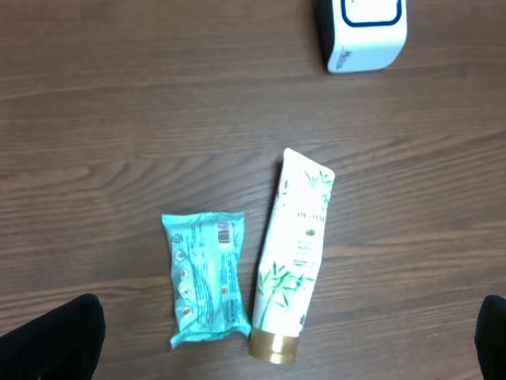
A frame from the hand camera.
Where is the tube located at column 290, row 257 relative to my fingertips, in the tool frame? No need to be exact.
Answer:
The fingertips will meet the tube located at column 290, row 257 after a gripper-frame move of 1 cm to the right, 15 cm down and 22 cm forward.
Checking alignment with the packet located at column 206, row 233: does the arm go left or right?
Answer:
The packet located at column 206, row 233? left.
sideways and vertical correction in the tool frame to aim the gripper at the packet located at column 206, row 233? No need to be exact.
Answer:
Shift 8 cm to the left and 13 cm down.
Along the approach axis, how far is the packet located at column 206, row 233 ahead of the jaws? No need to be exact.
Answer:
That'd be 24 cm.
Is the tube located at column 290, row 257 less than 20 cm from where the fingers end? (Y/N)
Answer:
N
